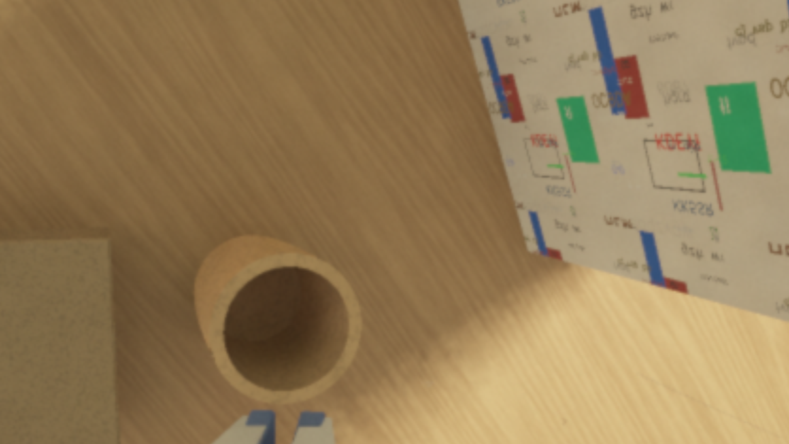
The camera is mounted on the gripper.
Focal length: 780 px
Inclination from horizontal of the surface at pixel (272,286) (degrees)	0
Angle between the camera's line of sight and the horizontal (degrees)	69
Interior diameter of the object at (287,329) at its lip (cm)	3.1
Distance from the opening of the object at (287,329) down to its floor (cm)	4.5
